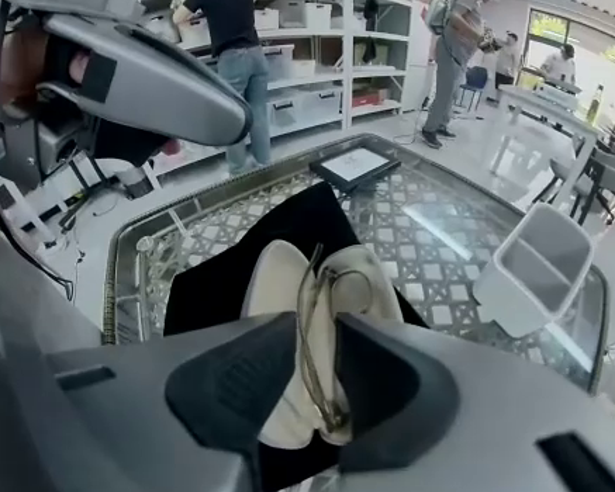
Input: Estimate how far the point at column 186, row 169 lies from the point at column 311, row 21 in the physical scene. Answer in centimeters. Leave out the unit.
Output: 169.2
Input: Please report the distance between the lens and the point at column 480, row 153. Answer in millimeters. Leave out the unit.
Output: 1716
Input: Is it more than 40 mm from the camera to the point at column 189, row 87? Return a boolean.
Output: true
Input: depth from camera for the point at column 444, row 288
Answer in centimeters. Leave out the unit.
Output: 23.6
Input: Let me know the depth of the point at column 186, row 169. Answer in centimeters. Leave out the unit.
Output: 170.3
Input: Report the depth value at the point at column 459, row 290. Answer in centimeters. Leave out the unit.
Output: 23.1
